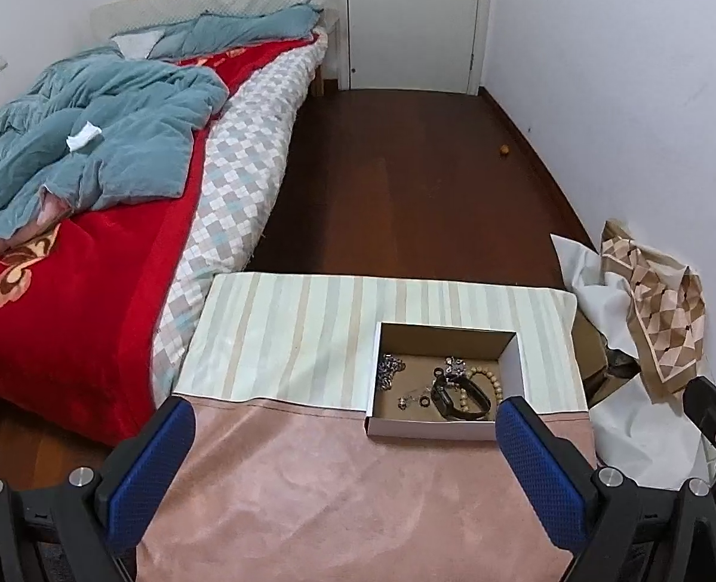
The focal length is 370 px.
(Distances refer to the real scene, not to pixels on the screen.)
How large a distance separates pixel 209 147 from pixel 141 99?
0.296 m

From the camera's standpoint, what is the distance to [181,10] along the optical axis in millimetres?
1501

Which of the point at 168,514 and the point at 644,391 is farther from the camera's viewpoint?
the point at 644,391

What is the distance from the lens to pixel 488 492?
370mm

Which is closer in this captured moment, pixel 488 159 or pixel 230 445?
pixel 230 445

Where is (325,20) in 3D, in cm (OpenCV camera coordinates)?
(-16.4, -152.0, 164.1)

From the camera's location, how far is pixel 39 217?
1.830 ft

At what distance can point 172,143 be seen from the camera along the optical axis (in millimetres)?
647

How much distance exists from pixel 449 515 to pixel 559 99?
1.598 m

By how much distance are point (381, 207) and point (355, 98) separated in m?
1.123

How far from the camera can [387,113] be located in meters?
1.914

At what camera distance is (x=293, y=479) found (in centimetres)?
38.2

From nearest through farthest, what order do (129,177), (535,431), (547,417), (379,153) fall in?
(535,431) → (547,417) → (129,177) → (379,153)

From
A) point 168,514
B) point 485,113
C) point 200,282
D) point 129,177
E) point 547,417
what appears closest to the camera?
point 168,514

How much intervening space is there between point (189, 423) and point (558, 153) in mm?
1687

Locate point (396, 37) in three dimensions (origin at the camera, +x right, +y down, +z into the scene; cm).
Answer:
(25.3, -156.8, 186.9)

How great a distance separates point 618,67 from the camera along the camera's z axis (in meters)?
0.807

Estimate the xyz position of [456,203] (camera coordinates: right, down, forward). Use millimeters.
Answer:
(398, -351, 1411)

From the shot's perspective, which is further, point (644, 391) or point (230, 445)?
point (644, 391)

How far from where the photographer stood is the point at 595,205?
113.3 centimetres

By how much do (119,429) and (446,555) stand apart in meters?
0.544

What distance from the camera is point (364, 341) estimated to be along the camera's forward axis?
0.498m

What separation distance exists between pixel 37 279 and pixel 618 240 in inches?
55.75
